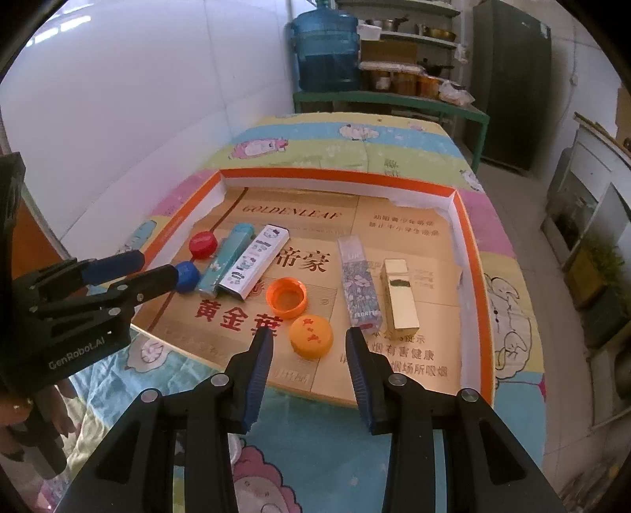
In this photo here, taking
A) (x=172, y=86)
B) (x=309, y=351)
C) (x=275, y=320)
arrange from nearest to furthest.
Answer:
(x=309, y=351) < (x=275, y=320) < (x=172, y=86)

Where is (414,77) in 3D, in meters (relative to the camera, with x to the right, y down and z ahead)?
(0.417, -0.776, 0.681)

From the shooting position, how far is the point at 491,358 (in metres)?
0.112

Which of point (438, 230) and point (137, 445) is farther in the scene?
point (438, 230)

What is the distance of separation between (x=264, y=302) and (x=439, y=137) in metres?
0.508

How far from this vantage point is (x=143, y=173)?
0.289m

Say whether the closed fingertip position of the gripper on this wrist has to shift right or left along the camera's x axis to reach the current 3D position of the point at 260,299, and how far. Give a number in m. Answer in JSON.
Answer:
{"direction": "left", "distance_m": 0.042}

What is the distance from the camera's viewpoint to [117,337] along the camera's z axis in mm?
85

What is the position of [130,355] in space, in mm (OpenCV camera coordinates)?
(-161, 75, 164)

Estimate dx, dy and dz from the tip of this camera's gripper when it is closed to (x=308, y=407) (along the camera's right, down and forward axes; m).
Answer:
(-0.003, 0.050, 0.008)

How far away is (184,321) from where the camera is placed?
0.184 m

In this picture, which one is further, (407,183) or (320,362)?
(407,183)

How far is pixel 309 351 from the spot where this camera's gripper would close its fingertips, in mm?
28

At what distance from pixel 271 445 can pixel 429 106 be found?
105.2 centimetres

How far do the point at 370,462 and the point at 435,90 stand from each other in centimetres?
113.5

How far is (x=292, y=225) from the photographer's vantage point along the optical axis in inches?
9.70

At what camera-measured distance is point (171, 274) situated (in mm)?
149

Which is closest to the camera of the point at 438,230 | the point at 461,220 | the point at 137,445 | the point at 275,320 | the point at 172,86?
the point at 137,445

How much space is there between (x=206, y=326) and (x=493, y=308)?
0.244 meters

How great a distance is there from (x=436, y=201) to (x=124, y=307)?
29.5 cm

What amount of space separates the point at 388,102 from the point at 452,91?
291mm

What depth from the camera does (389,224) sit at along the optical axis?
0.237 meters

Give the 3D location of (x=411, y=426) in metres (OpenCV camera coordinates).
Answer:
(0.029, 0.044, 0.055)

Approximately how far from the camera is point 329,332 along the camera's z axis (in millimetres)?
158

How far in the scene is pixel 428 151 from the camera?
36.8 centimetres

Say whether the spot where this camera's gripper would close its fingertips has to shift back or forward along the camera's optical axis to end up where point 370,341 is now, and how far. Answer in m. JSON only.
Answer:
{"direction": "forward", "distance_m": 0.034}
